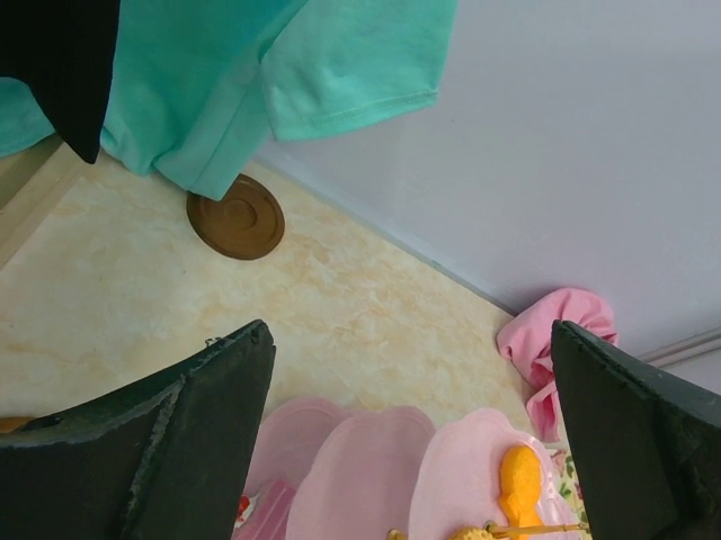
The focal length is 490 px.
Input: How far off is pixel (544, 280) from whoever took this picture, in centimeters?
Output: 78.1 centimeters
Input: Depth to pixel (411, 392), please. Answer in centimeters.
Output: 59.9 centimeters
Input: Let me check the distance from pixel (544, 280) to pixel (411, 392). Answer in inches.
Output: 13.0 inches
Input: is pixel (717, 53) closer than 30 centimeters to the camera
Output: no
